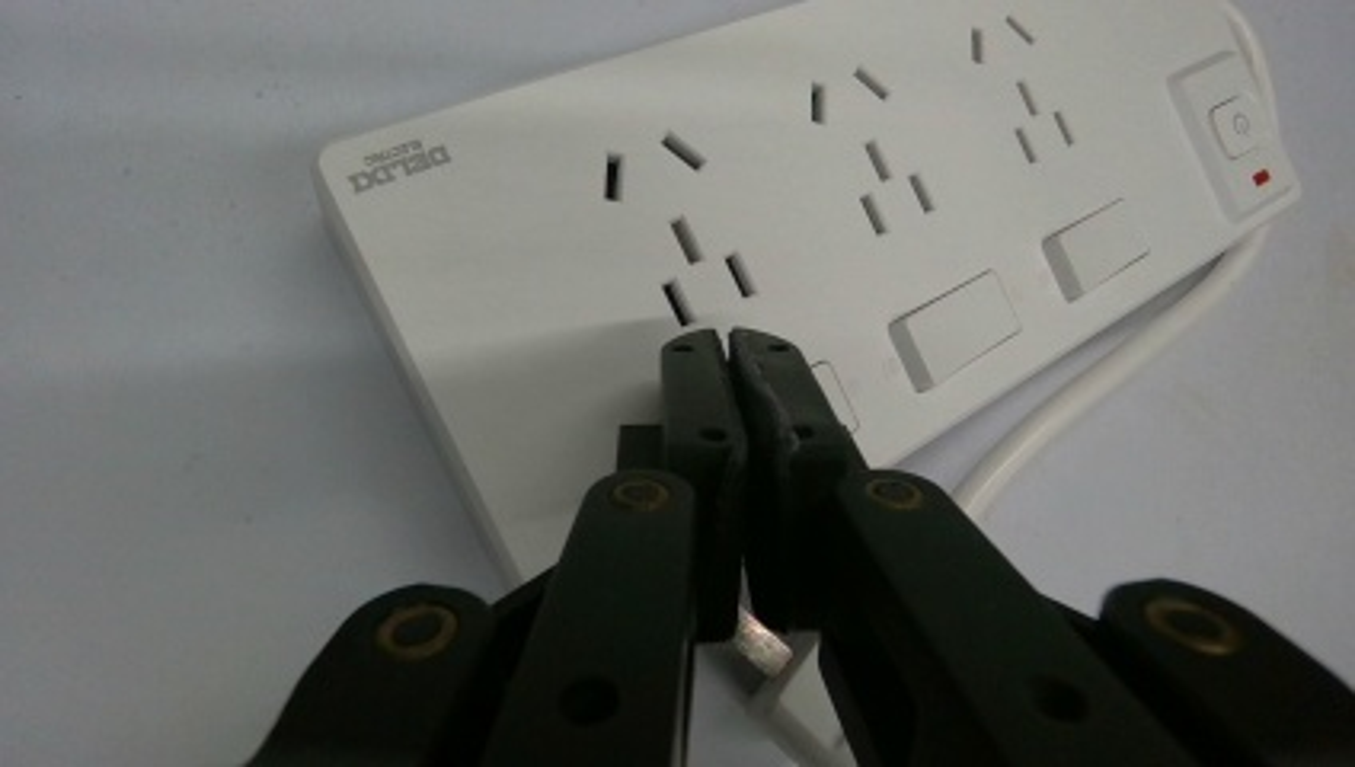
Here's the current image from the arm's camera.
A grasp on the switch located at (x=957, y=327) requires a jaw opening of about 1.4 centimetres.
